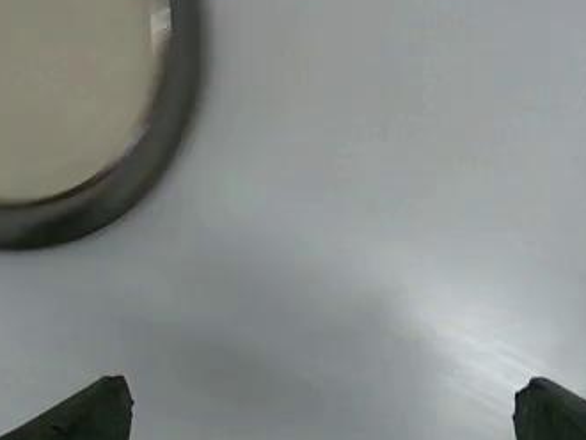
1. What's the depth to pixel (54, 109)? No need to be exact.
Roughly 41 cm
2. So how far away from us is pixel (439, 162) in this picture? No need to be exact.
Roughly 39 cm
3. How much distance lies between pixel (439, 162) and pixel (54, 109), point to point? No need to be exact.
Roughly 22 cm
